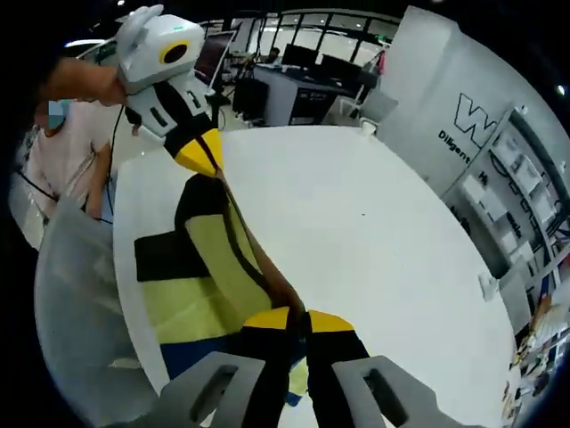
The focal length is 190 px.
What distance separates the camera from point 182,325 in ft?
0.731

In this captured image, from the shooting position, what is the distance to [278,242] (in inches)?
14.42

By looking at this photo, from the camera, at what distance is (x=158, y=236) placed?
0.296m

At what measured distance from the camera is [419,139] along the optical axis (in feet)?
6.293

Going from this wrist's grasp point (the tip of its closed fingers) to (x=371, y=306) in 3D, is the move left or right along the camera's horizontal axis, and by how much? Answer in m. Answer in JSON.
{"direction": "right", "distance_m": 0.140}

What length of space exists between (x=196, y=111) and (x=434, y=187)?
2686mm

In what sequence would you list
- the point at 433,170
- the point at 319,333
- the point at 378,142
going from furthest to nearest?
the point at 433,170, the point at 378,142, the point at 319,333

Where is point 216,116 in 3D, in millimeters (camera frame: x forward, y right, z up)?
(730, -374, 502)

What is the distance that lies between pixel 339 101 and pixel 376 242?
2.136m

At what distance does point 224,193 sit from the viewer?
18.0cm

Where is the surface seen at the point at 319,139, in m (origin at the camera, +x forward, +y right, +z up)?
(0.691, 0.091, 0.329)

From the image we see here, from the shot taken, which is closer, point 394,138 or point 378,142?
point 378,142

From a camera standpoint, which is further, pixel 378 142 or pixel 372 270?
pixel 378 142

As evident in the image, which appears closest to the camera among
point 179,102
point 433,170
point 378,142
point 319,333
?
point 319,333

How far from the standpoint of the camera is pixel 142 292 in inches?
8.91

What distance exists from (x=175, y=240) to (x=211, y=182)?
0.642 feet

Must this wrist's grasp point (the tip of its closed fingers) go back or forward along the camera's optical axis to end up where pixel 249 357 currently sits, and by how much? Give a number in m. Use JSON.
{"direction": "back", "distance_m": 0.068}

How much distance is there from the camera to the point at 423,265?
44.0 cm

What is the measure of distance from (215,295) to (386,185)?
0.628 meters

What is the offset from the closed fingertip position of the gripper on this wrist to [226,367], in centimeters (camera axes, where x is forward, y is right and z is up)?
(-7.7, -3.7, 0.2)

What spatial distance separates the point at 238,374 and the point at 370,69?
2.755 meters

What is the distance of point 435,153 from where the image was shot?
1831mm

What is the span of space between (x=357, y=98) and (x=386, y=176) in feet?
6.763

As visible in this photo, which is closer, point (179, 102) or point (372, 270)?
point (179, 102)

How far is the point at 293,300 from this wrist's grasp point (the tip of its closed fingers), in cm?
1.4

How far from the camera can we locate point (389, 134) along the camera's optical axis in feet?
7.273

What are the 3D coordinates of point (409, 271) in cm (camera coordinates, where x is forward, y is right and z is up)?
(41.1, 29.0, -12.5)
